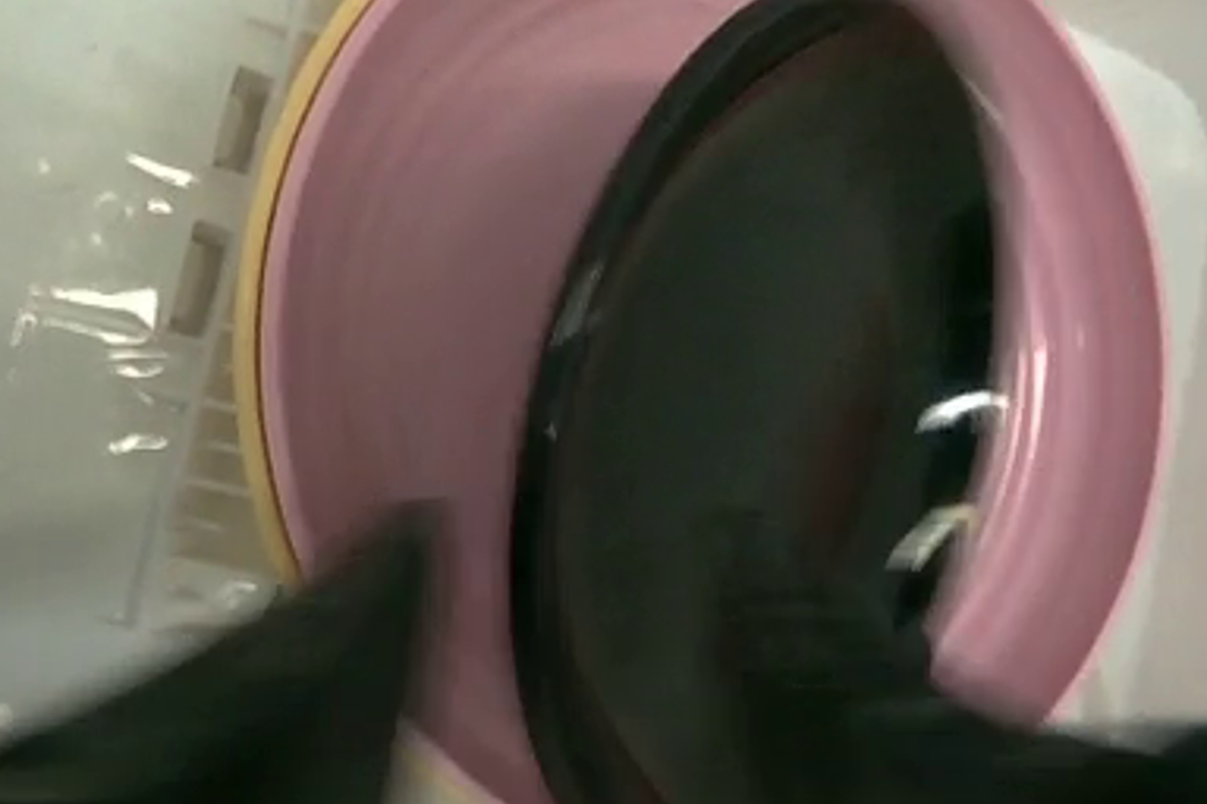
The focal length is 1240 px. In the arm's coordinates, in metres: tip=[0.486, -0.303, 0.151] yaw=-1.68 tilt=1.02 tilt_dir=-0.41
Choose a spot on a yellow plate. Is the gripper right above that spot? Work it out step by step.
Yellow plate: pixel (249, 328)
Going straight down, the gripper lands at: (573, 533)
Gap right in the picture ≈ -0.029 m
Gap up in the picture ≈ 0.030 m
Picture right, in the arm's axes = (cos(yaw), sin(yaw)) = (cos(-1.68), sin(-1.68)) = (-0.109, -0.994)
Picture up, in the arm's axes = (-sin(yaw), cos(yaw)) = (0.994, -0.109)
Move = gap right · picture right + gap up · picture up = -0.029 · (-0.109, -0.994) + 0.030 · (0.994, -0.109) = (0.033, 0.026) m
Goal = tip + move = (0.486, -0.303) + (0.033, 0.026) = (0.519, -0.277) m
Length of the move = √(0.033² + 0.026²) = 0.042 m
Lined up (within 0.02 m)? 0.042 ≥ 0.02, so no
